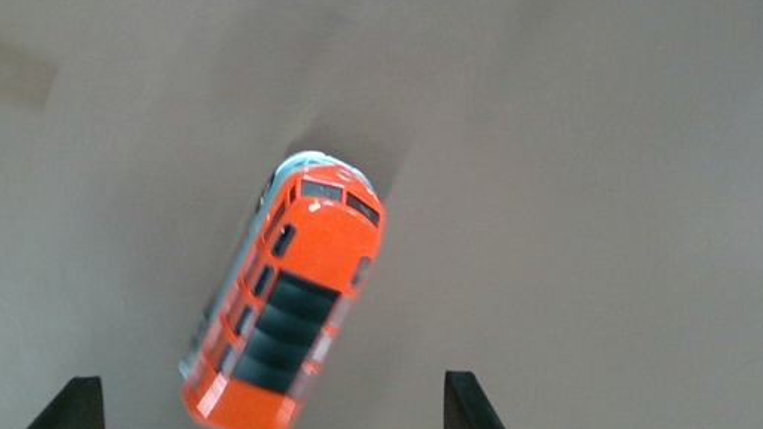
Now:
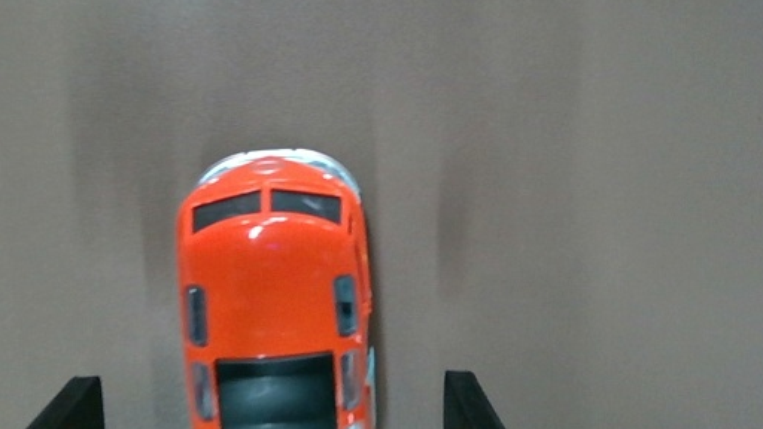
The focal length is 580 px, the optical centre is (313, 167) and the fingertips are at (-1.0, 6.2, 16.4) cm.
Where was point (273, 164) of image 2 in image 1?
[347, 175]
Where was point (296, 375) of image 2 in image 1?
[316, 294]
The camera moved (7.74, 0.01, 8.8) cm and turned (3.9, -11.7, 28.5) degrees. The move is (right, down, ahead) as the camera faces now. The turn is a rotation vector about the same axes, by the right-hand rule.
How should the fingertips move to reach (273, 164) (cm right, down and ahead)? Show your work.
In image 1: (347, 175)
Lens distortion: small
Without the rotation = (347, 175) rotated by (-3.9, 11.7, -28.5) degrees = (474, 167)
Parallax in x = 474 - 273 = 201 px
Pixels from centre = 474 - 313 = 161 px
Depth = (focal length × move right - pixels from centre × move ahead) / parallax = (580 × 7.74 - 161 × 8.8) / 201 = (4489.2 - 1416.8) / 201 = 3072.4 / 201 = 15.3 cm
Right of the camera = (x - centre x) × depth / focal length = (273 - 313) × 15.3 / 580 = -1.1 cm
Down from the camera = (y - centre y) × depth / focal length = (164 - 167) × 15.3 / 580 = -0.1 cm
Offset = (right, down, depth) - fingertips = (-1.1, -0.1, 15.3) - (-1.0, 6.2, 16.4) = (-0.1, -6.3, -1.1) cm
Between the fingers? no
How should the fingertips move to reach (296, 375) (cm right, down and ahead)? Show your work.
In image 1: (316, 294)
Lens distortion: small
Without the rotation = (316, 294) rotated by (-3.9, 11.7, -28.5) degrees = (507, 292)
Parallax in x = 507 - 296 = 211 px
Pixels from centre = 507 - 313 = 194 px
Depth = (focal length × move right - pixels from centre × move ahead) / parallax = (580 × 7.74 - 194 × 8.8) / 211 = (4489.2 - 1707.2) / 211 = 2782 / 211 = 13.2 cm
Right of the camera = (x - centre x) × depth / focal length = (296 - 313) × 13.2 / 580 = -0.4 cm
Down from the camera = (y - centre y) × depth / focal length = (375 - 167) × 13.2 / 580 = 4.7 cm
Offset = (right, down, depth) - fingertips = (-0.4, 4.7, 13.2) - (-1.0, 6.2, 16.4) = (0.6, -1.5, -3.2) cm
Between the fingers? maybe
